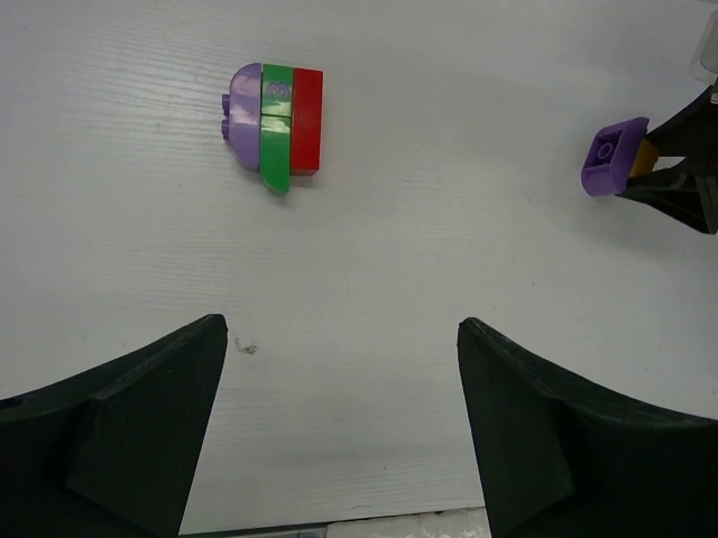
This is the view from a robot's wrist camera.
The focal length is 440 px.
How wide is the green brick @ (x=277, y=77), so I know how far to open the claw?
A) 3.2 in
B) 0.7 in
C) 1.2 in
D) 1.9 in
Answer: B) 0.7 in
